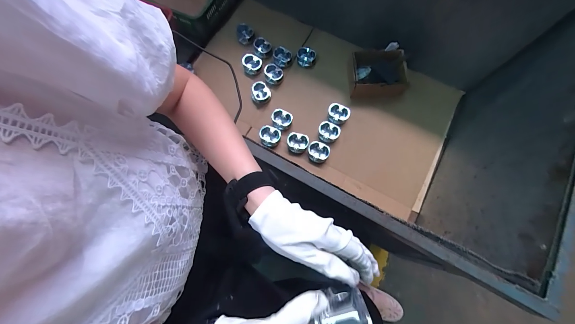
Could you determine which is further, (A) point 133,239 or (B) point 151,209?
(B) point 151,209

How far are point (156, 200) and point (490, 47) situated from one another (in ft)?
3.430

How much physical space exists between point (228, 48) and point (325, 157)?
60.0cm

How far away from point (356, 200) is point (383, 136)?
0.621 metres

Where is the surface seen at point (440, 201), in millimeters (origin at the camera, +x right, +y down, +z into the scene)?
(473, 123, 751)

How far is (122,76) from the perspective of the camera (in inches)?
7.21

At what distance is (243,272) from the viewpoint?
0.522m

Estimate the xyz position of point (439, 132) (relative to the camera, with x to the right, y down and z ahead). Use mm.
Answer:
(584, -114, 936)

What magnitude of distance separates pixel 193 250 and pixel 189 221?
0.047 meters

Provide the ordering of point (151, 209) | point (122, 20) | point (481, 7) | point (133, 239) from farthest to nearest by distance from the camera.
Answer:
point (481, 7)
point (151, 209)
point (133, 239)
point (122, 20)

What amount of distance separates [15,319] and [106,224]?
7.6 cm

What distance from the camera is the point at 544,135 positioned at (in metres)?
0.505

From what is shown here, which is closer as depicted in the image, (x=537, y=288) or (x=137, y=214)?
(x=137, y=214)

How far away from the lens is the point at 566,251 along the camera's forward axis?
1.214 feet

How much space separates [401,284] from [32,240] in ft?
3.777

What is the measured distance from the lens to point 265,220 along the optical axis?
0.272 m

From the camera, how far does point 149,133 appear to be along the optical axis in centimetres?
25.8

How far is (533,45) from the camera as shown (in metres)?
0.677

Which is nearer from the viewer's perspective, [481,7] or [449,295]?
[481,7]

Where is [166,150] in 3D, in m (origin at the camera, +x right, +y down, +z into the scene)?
(-0.147, -0.014, 0.295)

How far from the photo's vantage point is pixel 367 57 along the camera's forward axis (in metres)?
0.930

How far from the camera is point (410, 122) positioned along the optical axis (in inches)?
37.35

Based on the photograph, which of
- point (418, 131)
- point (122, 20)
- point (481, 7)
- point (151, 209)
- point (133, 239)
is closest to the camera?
point (122, 20)
